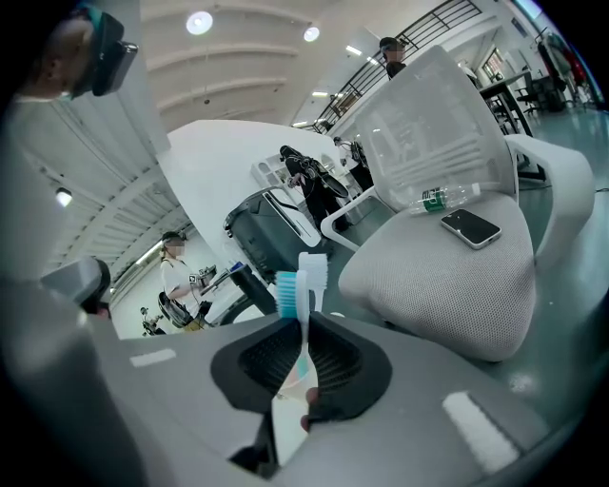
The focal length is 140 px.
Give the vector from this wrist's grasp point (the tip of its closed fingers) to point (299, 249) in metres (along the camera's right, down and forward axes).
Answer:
(-0.068, 0.042, 1.272)

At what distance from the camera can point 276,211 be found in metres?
1.352

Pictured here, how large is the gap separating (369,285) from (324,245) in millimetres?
1276

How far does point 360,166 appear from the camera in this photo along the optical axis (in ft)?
8.739

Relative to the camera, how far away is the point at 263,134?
2691 mm

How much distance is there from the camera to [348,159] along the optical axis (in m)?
2.698

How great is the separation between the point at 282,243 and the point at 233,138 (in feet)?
8.643

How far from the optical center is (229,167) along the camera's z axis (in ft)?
7.247

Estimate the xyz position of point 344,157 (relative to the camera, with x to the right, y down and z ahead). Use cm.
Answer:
(79.8, -174.0, 273.9)

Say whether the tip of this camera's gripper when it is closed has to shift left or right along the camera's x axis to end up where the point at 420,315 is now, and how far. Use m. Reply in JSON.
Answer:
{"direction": "right", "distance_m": 0.179}

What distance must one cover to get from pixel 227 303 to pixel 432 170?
1.206 m

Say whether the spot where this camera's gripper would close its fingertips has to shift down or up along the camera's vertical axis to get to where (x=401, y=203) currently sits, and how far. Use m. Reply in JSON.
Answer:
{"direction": "up", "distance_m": 0.198}

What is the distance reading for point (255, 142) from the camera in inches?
101.05

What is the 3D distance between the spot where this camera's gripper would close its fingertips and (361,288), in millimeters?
262

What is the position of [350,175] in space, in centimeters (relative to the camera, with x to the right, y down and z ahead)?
(104.7, -154.8, 320.9)

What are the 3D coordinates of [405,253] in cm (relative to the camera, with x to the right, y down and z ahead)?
(23.0, 3.2, 29.6)

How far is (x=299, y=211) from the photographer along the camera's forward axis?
5.133 ft

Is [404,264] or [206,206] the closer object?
[404,264]

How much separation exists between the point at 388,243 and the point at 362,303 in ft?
0.614

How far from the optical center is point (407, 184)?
433mm

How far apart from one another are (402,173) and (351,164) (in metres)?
2.716

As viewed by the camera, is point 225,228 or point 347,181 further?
point 347,181

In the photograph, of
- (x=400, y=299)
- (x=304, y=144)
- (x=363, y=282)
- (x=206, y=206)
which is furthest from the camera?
(x=304, y=144)

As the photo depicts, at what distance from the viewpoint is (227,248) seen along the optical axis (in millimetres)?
1521

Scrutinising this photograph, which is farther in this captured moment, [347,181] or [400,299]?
[347,181]

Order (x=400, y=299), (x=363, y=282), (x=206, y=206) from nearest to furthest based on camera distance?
(x=400, y=299), (x=363, y=282), (x=206, y=206)

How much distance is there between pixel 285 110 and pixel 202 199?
6.402 m
